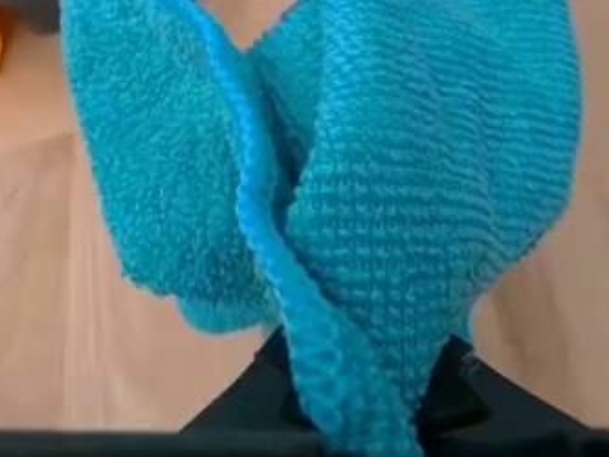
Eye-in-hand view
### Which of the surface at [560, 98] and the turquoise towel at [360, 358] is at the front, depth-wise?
The turquoise towel at [360, 358].

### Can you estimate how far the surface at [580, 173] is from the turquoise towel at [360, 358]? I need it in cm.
20.0 centimeters.

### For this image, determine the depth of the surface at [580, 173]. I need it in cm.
23.7 centimeters.

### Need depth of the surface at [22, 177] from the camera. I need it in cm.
31.2 centimeters.

